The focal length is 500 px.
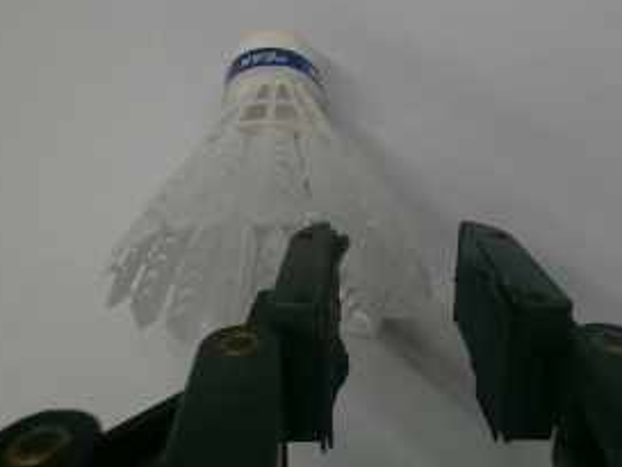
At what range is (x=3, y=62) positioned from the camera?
0.170 m

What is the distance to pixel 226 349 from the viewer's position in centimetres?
6.8

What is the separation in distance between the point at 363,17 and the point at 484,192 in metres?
0.067

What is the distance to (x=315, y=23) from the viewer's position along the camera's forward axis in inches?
6.06

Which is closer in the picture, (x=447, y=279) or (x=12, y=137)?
(x=447, y=279)

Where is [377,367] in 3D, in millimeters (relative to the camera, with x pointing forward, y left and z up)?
(126, -17, -34)

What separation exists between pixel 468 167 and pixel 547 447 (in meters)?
0.074

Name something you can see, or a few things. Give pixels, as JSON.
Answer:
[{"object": "shuttlecock", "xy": [263, 185]}]

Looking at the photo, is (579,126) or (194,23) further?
(194,23)

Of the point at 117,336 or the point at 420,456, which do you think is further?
the point at 117,336

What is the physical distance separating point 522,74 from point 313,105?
72 millimetres

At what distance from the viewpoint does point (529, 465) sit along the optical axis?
114 mm

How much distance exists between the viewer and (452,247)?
5.11 inches

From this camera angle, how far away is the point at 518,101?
13.6 centimetres

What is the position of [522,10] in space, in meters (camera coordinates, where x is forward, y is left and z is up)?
(0.143, -0.064, 0.067)

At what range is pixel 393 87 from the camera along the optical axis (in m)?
0.144

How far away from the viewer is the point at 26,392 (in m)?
0.141

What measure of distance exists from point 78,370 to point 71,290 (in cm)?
2.2
